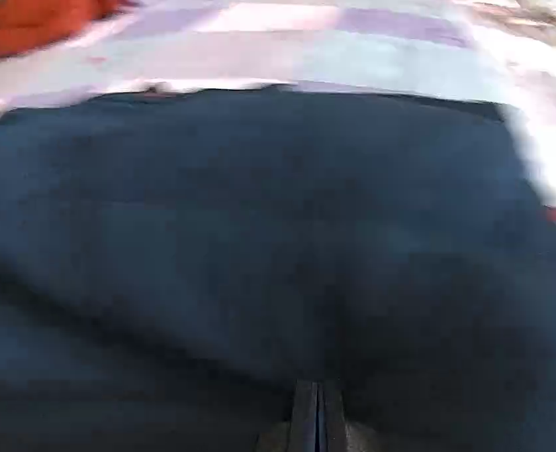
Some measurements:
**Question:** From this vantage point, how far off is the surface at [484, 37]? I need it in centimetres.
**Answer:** approx. 81.7 cm

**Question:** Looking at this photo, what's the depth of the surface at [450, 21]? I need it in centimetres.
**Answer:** approx. 91.8 cm

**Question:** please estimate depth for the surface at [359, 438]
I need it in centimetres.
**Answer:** approx. 8.5 cm

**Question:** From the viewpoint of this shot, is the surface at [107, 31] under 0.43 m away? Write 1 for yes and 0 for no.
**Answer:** 0

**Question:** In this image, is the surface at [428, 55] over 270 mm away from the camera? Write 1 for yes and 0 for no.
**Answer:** 1

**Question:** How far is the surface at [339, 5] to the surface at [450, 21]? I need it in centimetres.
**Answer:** approx. 30.0 cm

